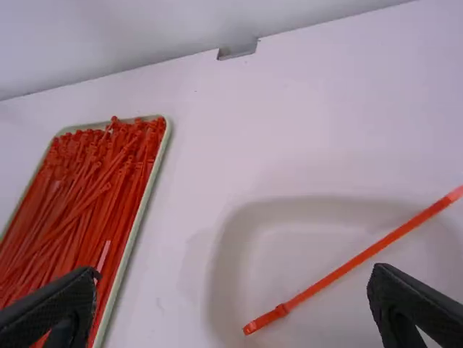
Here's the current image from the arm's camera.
Q1. In the gripper's frame, what's the up/down move from the current aim to the small grey bracket at [234, 51]? (in inches) A rough figure will do.
A1. up by 2

Q2. What is the depth gap between the gripper fingertips and the small grey bracket at [234, 51], along the approach direction only? (in inches) A rough figure will do.
A2. 16

